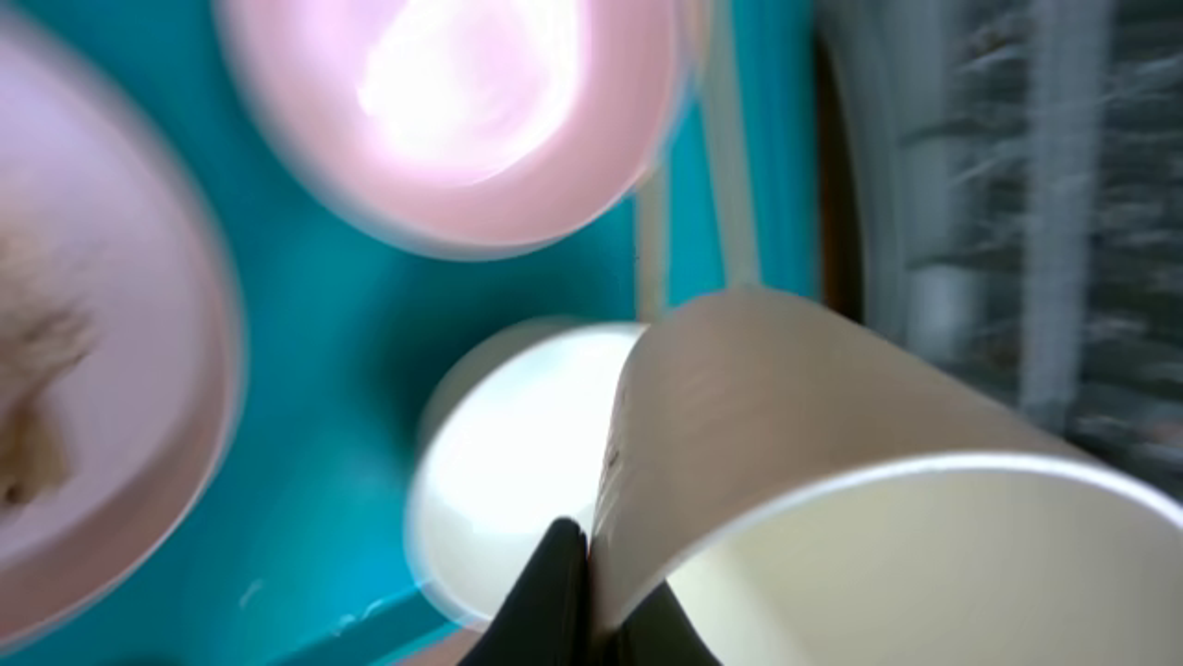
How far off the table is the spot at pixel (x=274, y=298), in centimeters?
0.0 cm
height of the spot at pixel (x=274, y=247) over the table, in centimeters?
0.0 cm
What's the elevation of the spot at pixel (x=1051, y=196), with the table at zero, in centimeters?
8.5 cm
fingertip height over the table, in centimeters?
13.5 cm
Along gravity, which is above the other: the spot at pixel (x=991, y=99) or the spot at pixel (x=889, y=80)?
the spot at pixel (x=991, y=99)
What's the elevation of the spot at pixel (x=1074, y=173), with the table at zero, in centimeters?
9.0 cm
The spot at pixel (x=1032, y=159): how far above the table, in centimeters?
8.0 cm
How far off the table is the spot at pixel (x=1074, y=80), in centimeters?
8.8 cm
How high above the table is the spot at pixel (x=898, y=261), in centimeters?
3.1 cm
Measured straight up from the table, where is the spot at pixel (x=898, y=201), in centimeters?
3.3 cm
